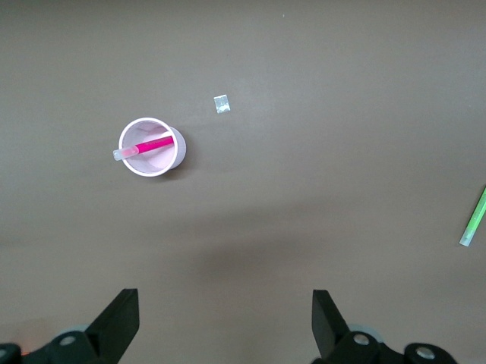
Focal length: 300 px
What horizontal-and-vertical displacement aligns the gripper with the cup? Left: 0.159 m / up: 0.069 m.
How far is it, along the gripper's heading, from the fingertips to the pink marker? 0.285 m.
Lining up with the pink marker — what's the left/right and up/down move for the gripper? Left: 0.172 m / up: 0.085 m.
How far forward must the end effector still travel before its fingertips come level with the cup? 0.379 m.
